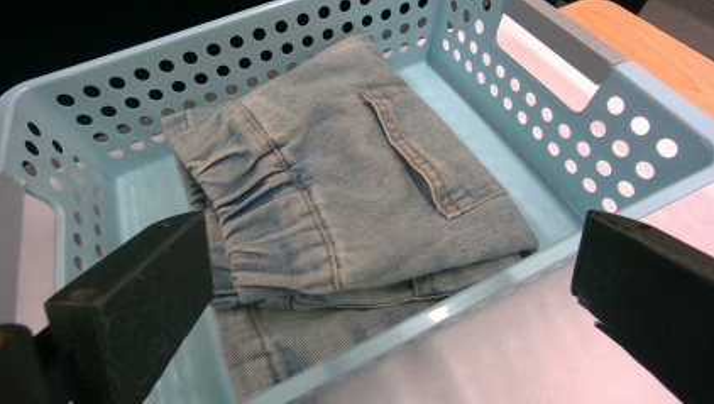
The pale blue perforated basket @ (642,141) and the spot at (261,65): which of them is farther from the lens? The spot at (261,65) is more distant.
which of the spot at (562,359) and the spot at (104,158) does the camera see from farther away Looks like the spot at (104,158).
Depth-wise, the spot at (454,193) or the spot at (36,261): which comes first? The spot at (454,193) is nearer.
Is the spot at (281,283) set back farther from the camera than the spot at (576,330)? no
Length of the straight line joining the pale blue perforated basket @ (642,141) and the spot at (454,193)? 0.088m or so.
